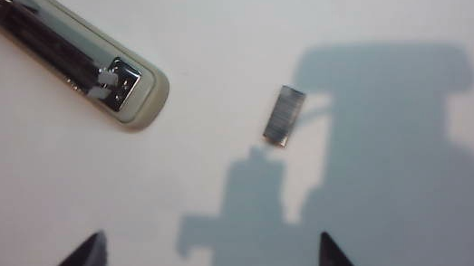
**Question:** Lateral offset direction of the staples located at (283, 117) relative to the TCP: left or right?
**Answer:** Should be right.

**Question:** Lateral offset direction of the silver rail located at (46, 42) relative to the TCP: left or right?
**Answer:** Should be left.

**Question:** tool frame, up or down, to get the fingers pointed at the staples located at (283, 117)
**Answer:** Shift down.

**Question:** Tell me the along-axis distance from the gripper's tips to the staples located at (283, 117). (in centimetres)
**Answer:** 11.3 centimetres forward.

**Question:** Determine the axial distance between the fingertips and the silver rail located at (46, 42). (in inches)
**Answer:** 5.6 inches.

